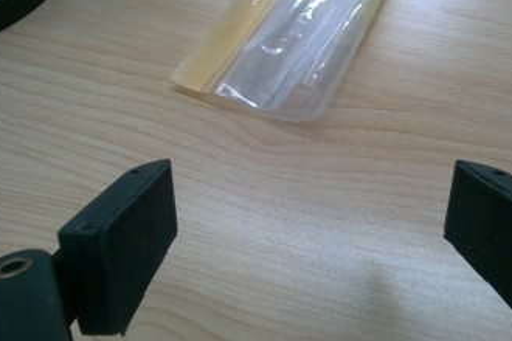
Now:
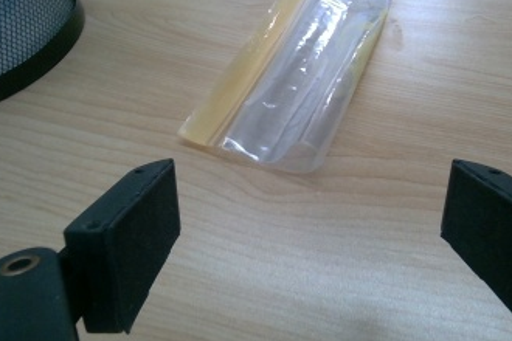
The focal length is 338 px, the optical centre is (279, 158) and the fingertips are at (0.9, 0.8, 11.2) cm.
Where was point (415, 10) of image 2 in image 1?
out of view
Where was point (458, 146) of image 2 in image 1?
[474, 100]
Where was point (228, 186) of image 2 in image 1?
[224, 135]
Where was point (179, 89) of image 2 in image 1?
[173, 33]
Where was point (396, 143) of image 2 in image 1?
[407, 95]
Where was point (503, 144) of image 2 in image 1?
out of view
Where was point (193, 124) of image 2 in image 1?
[187, 70]
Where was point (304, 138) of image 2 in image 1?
[306, 86]
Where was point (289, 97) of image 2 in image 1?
[291, 44]
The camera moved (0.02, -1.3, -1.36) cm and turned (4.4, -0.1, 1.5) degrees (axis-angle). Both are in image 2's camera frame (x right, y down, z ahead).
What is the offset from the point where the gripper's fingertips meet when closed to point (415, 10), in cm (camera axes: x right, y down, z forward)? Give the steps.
In image 1: out of view, so can't triangulate
Depth ~ 27.3 cm
Right of the camera ~ 11.1 cm
Down from the camera ~ -12.2 cm
From the fingertips = (right, down, depth) - fingertips = (11.1, -12.2, 27.3) - (0.9, 0.8, 11.2) = (10.2, -13.0, 16.1) cm
Between the fingers? no
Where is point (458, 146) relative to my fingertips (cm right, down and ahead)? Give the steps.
In image 1: (474, 100)
Lens distortion: small
Without the rotation = (474, 100) rotated by (-4.4, 0.1, -1.5) degrees = (471, 121)
Disparity in y = 121 - 146 = -25 px
Pixels from centre = 121 - 158 = -37 px
Depth = (focal length * move down - pixels from centre * move ahead) / disparity = (338 * (-1.3) - (-37) * (-1.36)) / (-25) = (-439.4 - 50.32) / (-25) = -489.72 / (-25) = 19.6 cm
Right of the camera = (x - centre x) * depth / focal length = (458 - 279) * 19.6 / 338 = 10.4 cm
Down from the camera = (y - centre y) * depth / focal length = (146 - 158) * 19.6 / 338 = -0.7 cm
From the fingertips = (right, down, depth) - fingertips = (10.4, -0.7, 19.6) - (0.9, 0.8, 11.2) = (9.5, -1.5, 8.4) cm
Between the fingers? no
